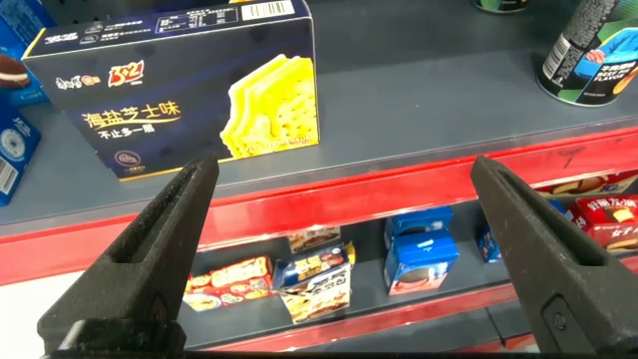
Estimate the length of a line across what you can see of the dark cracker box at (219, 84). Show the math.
Physical span ≈ 16.4 cm
Edges: (60, 109), (315, 69)
Span in the image = √((315 − 60)² + (109 − 69)²) = 258 px
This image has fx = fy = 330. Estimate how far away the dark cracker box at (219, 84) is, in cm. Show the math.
Depth = focal length × physical span ÷ span in the image = 330 × 16.4 ÷ 258 = 21.0 cm
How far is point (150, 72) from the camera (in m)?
0.196
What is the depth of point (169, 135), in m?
0.234
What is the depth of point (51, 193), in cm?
25.4
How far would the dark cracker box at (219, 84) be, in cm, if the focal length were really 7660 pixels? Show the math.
Depth = focal length × physical span ÷ span in the image = 7660 × 16.4 ÷ 258 = 486.9 cm
